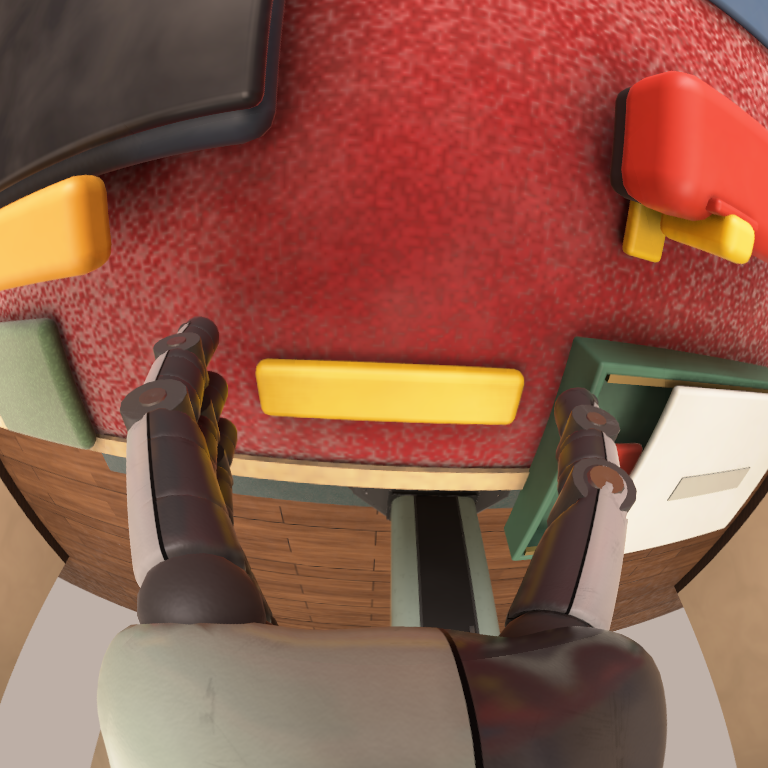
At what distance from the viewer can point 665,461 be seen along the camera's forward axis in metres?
0.151

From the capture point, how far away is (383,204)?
133 millimetres

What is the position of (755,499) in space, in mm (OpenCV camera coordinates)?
(2679, 833, 1475)

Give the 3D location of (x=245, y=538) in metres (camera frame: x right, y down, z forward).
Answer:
(-0.673, 0.751, 1.540)

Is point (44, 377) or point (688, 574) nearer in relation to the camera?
point (44, 377)

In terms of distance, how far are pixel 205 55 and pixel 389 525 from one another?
1540 mm

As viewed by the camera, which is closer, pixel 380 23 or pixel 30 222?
pixel 30 222

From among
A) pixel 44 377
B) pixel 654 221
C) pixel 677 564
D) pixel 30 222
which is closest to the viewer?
pixel 30 222

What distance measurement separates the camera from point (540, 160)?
11.9 cm

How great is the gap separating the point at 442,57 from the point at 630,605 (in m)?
3.640

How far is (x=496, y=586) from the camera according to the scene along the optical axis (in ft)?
5.759

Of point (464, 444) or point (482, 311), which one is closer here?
point (482, 311)

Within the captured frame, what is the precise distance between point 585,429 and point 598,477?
0.026m

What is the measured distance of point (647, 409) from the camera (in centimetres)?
17.2

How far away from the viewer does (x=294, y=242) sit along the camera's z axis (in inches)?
5.55

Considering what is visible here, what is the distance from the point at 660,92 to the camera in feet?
0.203

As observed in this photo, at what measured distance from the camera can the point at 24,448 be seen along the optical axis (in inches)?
53.47

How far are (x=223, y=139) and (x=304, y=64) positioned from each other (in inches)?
2.02

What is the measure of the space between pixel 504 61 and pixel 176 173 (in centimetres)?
14.8

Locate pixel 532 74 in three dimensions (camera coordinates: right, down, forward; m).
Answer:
(0.061, -0.127, 0.099)

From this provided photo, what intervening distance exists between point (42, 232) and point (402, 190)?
0.448 ft

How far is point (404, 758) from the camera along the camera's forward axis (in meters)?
0.017

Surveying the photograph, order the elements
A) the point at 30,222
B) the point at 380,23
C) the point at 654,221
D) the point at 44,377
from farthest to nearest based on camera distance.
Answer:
the point at 44,377, the point at 654,221, the point at 380,23, the point at 30,222
